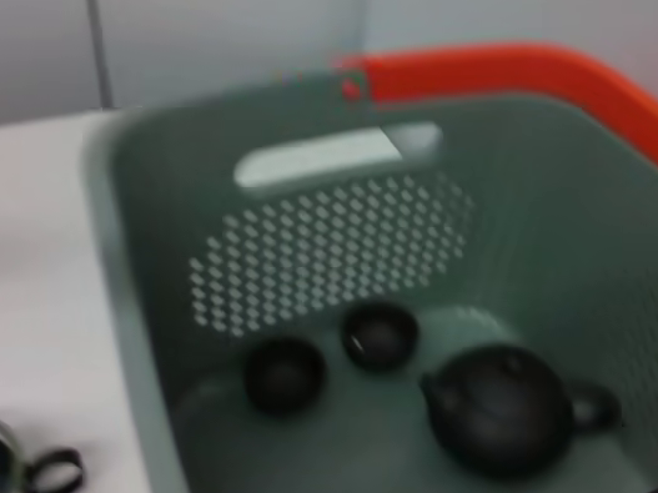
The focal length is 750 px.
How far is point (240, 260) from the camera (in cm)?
40.0
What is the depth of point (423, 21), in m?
0.612
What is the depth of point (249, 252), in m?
0.399
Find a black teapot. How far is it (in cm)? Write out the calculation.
Pixel: (501, 411)
Edge pixels: (484, 347), (552, 462)
Size in pixels = √((552 - 484)² + (462 - 347)²) = 134 px
True size ≈ 7.2 cm
Depth = focal length · true size / size in pixels = 750 · 7.2 / 134 = 40.3 cm
